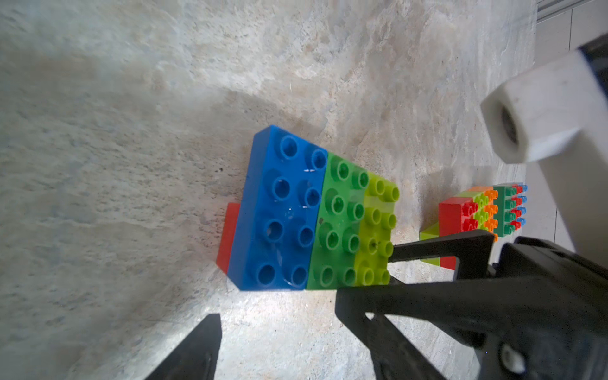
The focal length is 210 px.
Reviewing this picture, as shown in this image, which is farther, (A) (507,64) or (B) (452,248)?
(A) (507,64)

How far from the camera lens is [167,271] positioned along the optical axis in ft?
0.319

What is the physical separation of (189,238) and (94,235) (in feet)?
0.111

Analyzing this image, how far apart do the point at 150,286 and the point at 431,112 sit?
277 mm

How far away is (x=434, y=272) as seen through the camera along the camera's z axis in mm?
243

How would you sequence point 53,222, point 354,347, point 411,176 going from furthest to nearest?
point 411,176
point 354,347
point 53,222

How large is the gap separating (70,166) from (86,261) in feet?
0.113

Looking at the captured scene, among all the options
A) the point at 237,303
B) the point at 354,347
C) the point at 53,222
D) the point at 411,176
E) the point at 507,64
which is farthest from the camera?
the point at 507,64

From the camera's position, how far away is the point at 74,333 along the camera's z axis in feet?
0.265

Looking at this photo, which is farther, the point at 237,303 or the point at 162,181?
the point at 237,303

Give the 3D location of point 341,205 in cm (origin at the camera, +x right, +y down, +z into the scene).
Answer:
(2.3, 0.3, 10.7)

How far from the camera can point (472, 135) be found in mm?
295

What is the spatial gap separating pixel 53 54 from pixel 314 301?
6.55 inches

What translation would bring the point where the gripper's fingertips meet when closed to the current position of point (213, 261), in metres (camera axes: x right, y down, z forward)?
(-0.042, -0.021, 0.013)

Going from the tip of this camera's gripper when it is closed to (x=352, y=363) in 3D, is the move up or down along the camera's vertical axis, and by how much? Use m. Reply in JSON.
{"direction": "down", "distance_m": 0.073}

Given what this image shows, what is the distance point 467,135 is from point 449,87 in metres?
0.077

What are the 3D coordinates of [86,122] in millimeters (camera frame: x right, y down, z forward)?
(-79, -27, 80)

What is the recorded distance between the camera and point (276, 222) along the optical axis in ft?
0.293

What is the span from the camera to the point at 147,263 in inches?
3.65

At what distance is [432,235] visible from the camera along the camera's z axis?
0.705 ft

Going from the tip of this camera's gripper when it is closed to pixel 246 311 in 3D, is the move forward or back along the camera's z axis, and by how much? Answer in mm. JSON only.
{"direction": "forward", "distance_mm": 24}

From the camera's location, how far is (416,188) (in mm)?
216

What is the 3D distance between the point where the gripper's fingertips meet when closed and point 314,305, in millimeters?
56

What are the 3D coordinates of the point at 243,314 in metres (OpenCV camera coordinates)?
(-0.029, 0.060, 0.118)

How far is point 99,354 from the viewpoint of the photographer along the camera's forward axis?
0.085 m

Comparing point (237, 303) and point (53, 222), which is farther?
point (237, 303)

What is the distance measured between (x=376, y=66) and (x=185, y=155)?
0.530ft
